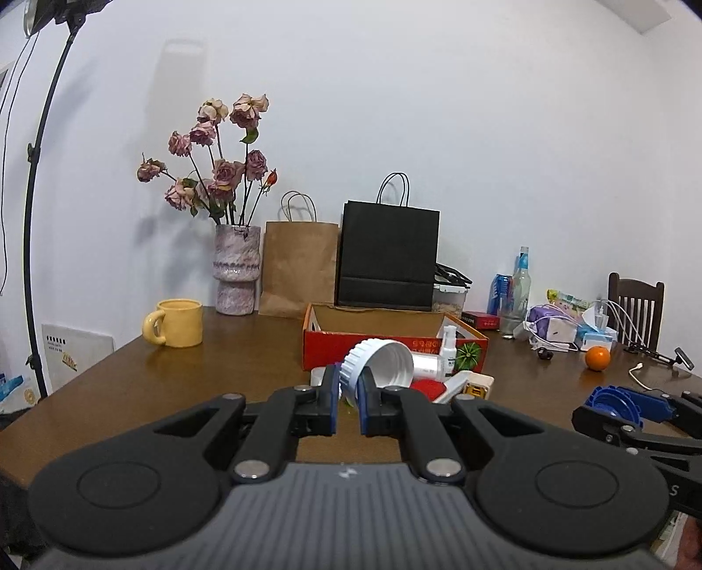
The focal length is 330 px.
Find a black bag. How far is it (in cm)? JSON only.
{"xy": [386, 266], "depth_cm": 84.9}
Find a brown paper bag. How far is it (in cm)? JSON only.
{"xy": [298, 276], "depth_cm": 87.5}
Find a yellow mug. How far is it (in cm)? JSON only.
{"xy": [176, 319], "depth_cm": 54.4}
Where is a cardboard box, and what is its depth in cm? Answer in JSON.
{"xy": [327, 321], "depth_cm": 74.0}
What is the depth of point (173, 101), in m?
0.820
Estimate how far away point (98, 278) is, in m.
0.890
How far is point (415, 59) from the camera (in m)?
0.857
